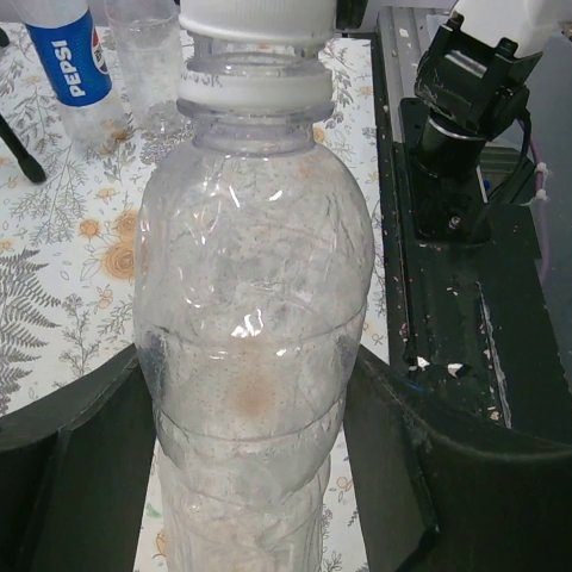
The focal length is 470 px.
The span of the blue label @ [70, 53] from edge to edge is 2.1 inches.
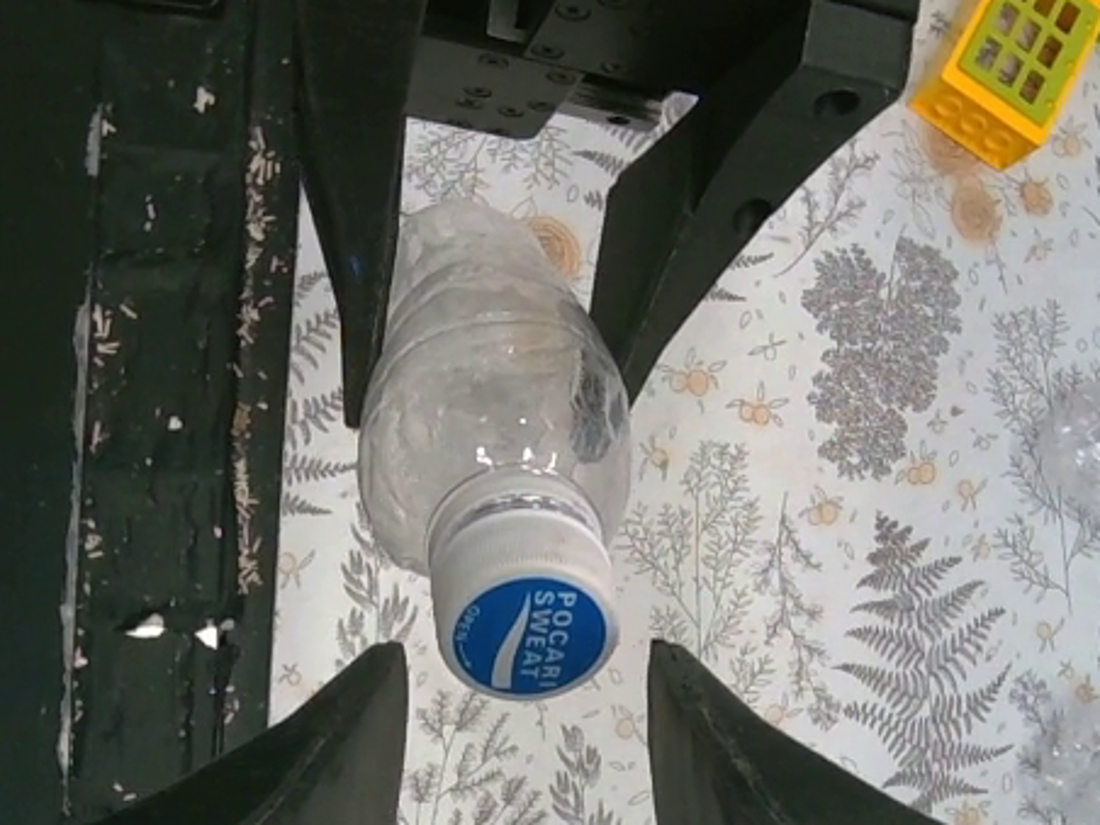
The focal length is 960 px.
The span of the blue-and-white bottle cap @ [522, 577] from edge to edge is 1.1 inches.
